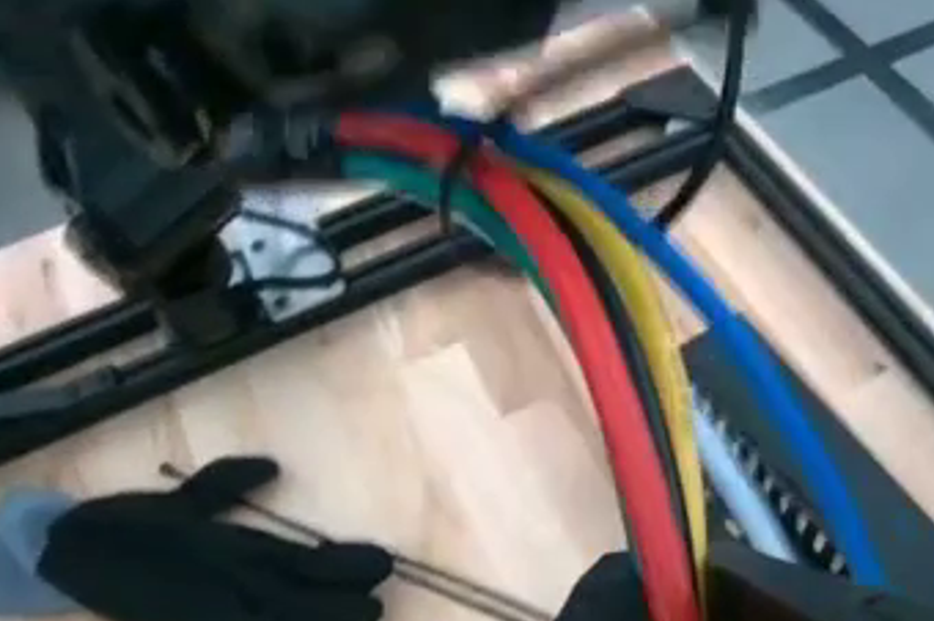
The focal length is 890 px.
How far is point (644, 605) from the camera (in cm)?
8.8
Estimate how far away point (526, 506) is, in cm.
50.7
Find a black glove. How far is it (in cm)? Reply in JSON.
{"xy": [212, 586], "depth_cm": 47.3}
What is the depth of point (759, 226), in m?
0.602
